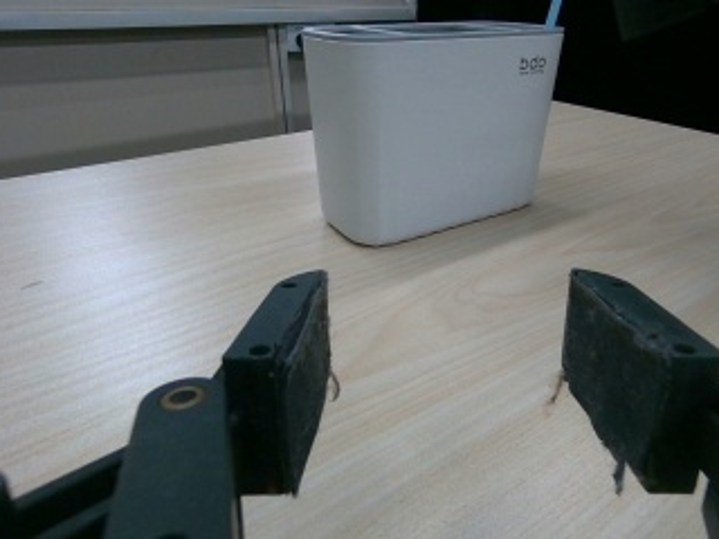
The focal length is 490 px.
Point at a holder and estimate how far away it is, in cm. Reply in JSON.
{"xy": [434, 124], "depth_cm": 25.7}
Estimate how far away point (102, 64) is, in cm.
128.1
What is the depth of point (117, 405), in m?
0.174
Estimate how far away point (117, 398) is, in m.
0.177
